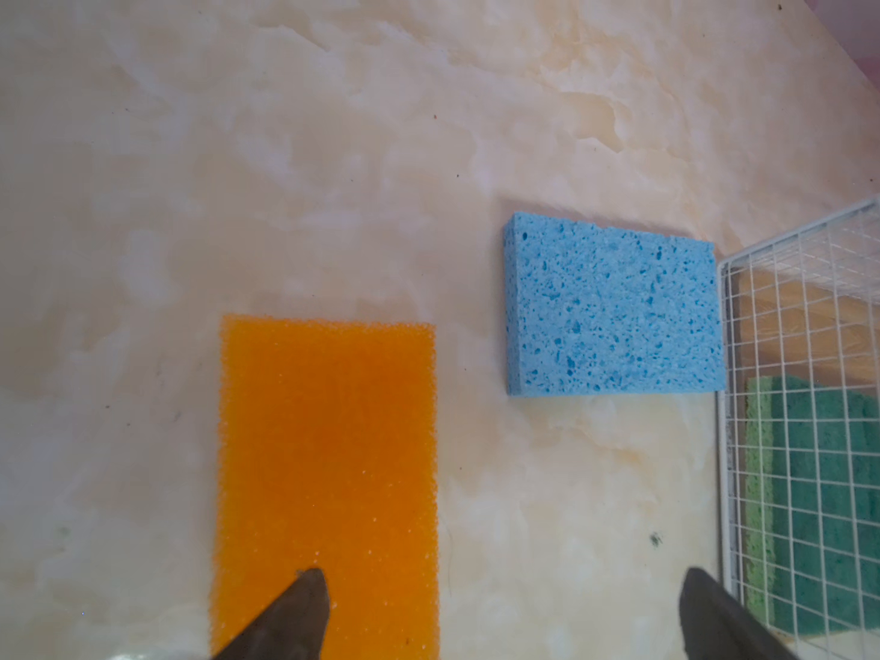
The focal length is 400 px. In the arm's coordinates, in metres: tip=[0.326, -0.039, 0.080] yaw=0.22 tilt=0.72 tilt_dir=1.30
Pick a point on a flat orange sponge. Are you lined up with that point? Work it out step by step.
Flat orange sponge: at (327, 488)
Going straight down, the gripper lands at: (437, 536)
Offset right in the image ~ -0.037 m
Offset up in the image ~ 0.018 m
Image right, in the arm's axes = (cos(yaw), sin(yaw)) = (cos(0.22), sin(0.22)) = (0.976, 0.218)
Image up, in the arm's axes = (-sin(yaw), cos(yaw)) = (-0.218, 0.976)
Move = offset right * image right + offset up * image up = -0.037 * (0.976, 0.218) + 0.018 * (-0.218, 0.976) = (-0.040, 0.010) m
Goal = tip + move = (0.326, -0.039) + (-0.040, 0.010) = (0.286, -0.029) m
Length of the move = sqrt((-0.040)**2 + 0.010**2) = 0.041 m
Lined up (within 0.02 m)? 0.041 >= 0.02, so no
